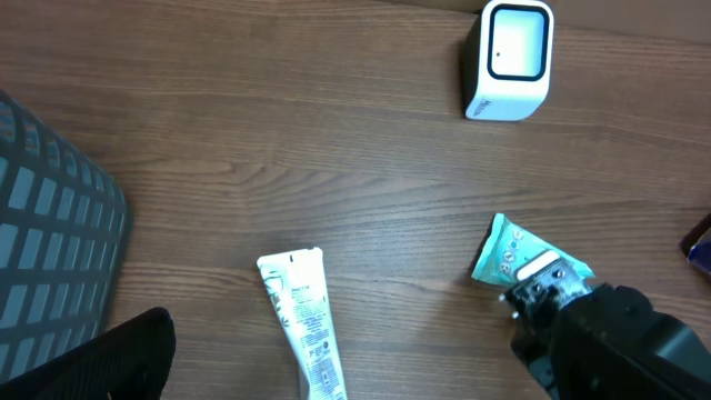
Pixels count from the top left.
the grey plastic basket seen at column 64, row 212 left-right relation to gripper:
left
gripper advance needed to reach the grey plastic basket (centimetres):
16.4
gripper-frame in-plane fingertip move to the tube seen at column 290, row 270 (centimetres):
7.1 to the left, then 16.2 down
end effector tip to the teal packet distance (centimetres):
37.2
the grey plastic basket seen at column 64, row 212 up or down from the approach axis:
down
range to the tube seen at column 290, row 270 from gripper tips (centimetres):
29.9
